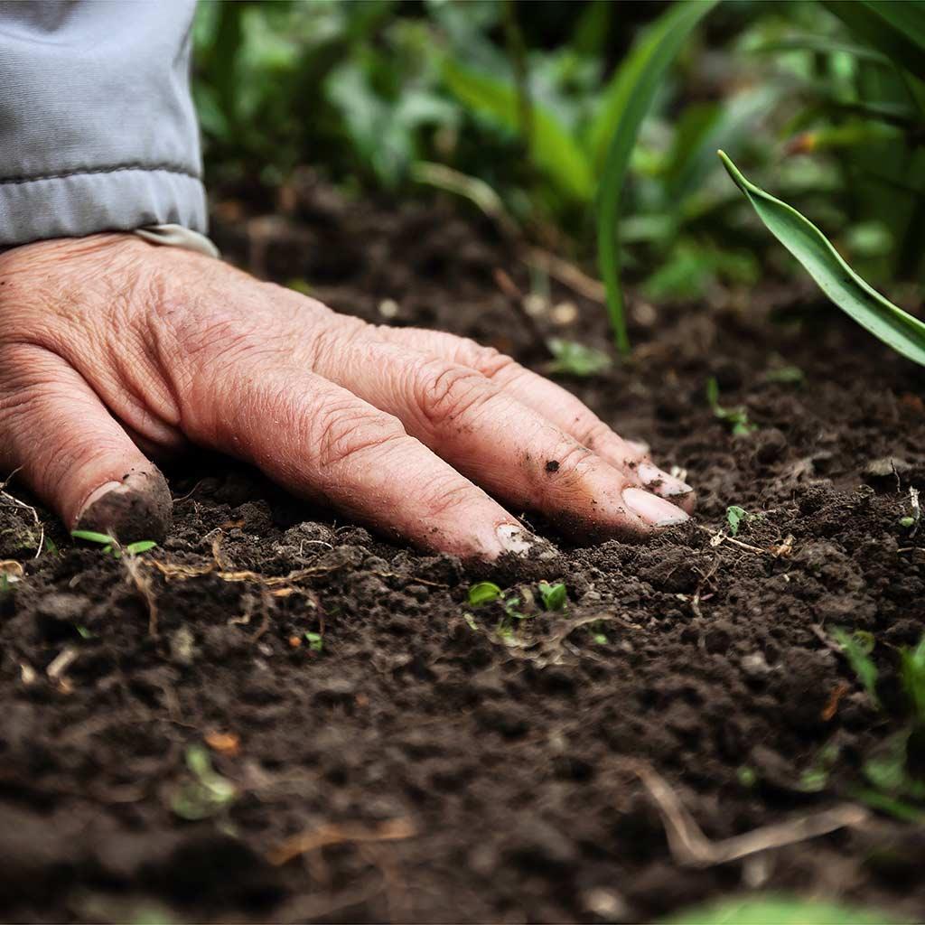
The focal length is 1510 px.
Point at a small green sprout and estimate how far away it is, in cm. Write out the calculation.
Position in the image: (114, 543)
Edge pixels: (70, 534), (152, 548)
Size in the image = √((152 - 70)² + (548 - 534)²) = 83 px
True size ≈ 1.8 cm
Depth = focal length · true size / size in the image = 1510 · 1.8 / 83 = 32.7 cm
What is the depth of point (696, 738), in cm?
29.5
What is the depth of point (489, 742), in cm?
29.3
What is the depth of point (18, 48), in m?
0.380
